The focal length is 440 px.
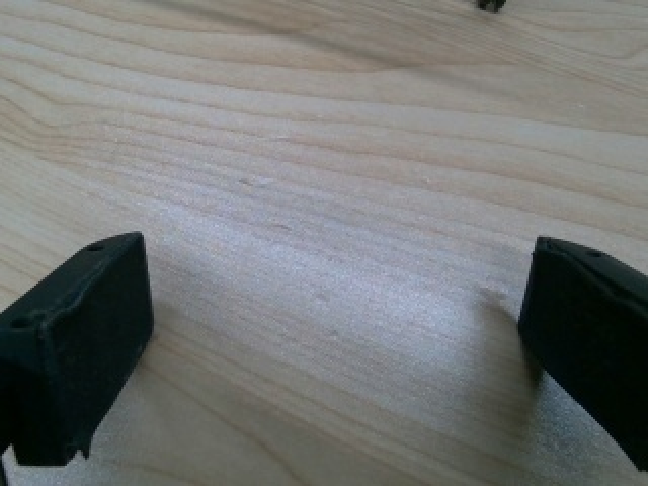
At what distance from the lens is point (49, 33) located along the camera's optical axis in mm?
138

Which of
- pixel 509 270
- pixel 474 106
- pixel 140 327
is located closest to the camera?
pixel 140 327

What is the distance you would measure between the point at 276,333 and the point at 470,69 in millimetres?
101

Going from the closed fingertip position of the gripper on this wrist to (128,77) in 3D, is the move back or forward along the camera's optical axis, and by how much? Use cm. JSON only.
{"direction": "forward", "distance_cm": 1.8}

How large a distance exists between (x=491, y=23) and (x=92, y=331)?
15.1cm

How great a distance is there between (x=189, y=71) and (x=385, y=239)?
0.080 metres

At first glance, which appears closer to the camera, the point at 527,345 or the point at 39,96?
the point at 527,345

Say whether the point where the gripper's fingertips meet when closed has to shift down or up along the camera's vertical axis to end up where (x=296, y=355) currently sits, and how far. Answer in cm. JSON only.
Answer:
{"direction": "down", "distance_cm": 1.8}

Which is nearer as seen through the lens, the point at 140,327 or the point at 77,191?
the point at 140,327

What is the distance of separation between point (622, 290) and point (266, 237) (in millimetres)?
73

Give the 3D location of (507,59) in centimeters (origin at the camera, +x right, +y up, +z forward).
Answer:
(5.7, 5.8, 14.1)

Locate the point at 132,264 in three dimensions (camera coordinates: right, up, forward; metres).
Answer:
(-0.034, -0.004, 0.076)

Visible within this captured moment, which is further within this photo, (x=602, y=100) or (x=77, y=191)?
(x=602, y=100)

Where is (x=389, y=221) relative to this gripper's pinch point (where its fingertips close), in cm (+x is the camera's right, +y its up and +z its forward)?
(1.4, 1.2, 0.0)

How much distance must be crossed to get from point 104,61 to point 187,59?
0.026 meters

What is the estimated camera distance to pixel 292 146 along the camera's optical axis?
0.122 metres

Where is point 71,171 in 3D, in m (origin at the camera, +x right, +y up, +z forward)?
(-0.068, 0.019, 0.115)

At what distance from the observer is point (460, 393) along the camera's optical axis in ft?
0.313

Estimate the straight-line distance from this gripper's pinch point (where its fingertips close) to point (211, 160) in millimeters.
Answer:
44

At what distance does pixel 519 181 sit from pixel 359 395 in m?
0.072

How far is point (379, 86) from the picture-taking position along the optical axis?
134 mm

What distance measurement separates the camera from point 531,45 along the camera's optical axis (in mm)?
145

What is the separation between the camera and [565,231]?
115 millimetres

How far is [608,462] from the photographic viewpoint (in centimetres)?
9.1

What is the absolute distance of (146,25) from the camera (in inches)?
5.56

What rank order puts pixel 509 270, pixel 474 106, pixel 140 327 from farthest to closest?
pixel 474 106 → pixel 509 270 → pixel 140 327

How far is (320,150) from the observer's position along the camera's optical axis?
0.122 metres
